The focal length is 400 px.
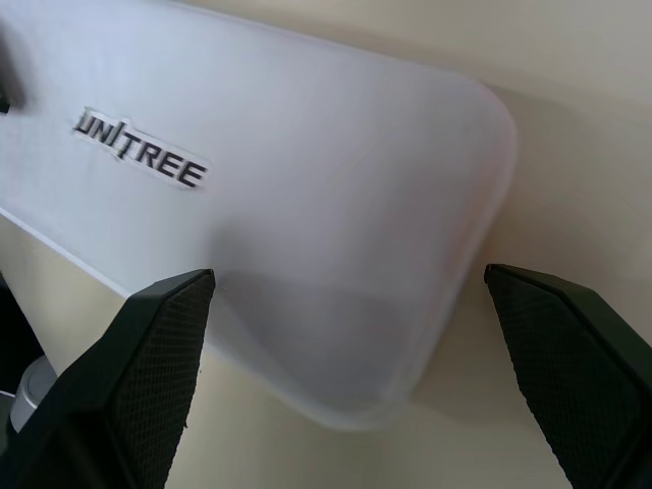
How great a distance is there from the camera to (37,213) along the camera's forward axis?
0.494 ft

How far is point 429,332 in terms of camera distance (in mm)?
94

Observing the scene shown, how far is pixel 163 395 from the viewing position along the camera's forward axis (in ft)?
0.23

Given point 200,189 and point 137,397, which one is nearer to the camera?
point 137,397

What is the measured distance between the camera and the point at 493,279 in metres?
0.09

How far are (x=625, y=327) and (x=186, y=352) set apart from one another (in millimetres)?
81

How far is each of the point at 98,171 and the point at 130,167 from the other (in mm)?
16

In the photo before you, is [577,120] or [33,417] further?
[577,120]

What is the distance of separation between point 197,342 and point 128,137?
3.03 inches

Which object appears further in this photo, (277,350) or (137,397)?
(277,350)

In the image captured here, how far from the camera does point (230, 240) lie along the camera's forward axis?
10.7 centimetres

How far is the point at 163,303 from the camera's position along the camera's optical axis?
7.4 cm

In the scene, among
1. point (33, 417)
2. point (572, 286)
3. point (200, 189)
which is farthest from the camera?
point (200, 189)

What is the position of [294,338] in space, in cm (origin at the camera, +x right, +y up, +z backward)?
(-0.6, -2.4, -10.0)

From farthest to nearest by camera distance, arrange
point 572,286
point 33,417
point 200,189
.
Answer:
point 200,189, point 572,286, point 33,417

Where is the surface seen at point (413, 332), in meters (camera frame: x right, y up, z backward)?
(0.022, -0.021, -0.095)

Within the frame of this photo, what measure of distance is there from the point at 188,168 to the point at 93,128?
0.05 meters

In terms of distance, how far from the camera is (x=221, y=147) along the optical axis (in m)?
0.12

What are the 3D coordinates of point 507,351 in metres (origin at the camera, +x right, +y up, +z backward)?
(0.041, -0.023, -0.087)

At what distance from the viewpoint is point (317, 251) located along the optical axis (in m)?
0.10

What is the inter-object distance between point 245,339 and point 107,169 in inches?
3.04

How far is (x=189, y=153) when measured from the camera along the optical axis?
4.75 inches

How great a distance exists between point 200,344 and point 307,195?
4.5cm
